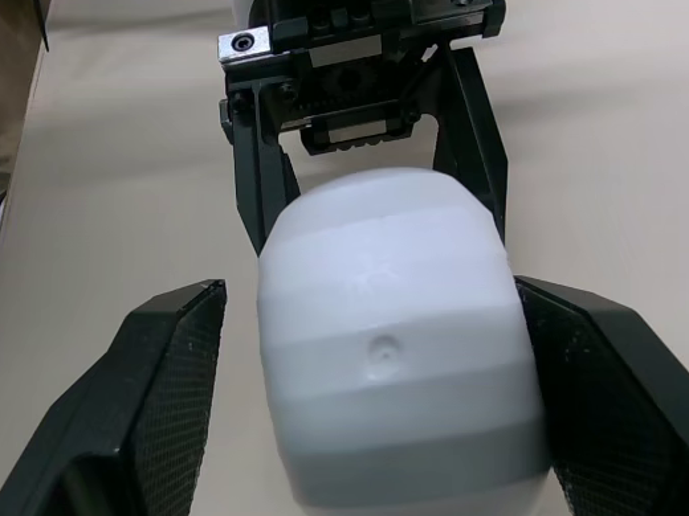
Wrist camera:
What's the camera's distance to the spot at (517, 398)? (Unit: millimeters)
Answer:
approx. 75 mm
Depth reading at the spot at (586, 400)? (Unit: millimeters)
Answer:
approx. 70 mm
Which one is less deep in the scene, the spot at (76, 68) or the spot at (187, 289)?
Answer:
the spot at (187, 289)
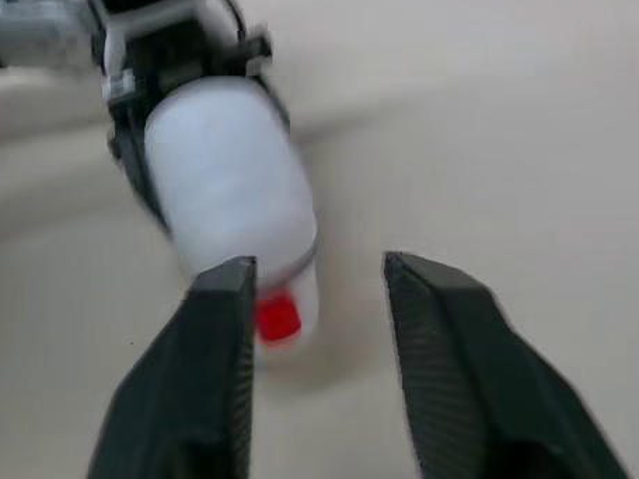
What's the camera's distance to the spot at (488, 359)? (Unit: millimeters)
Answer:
approx. 66 mm
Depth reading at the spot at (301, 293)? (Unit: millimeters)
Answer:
approx. 185 mm
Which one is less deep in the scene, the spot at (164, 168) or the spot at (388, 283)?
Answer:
the spot at (388, 283)
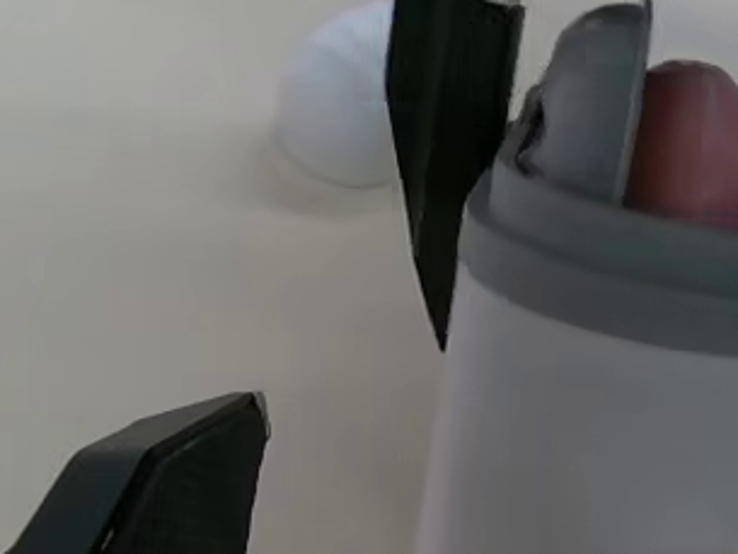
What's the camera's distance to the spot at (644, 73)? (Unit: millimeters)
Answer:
approx. 109 mm
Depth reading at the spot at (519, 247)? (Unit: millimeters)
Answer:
approx. 105 mm
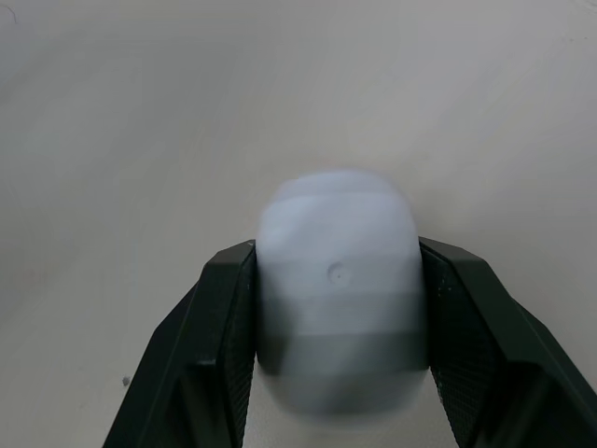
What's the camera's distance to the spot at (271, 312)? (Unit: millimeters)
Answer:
approx. 77 mm
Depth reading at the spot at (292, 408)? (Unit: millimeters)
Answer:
approx. 77 mm
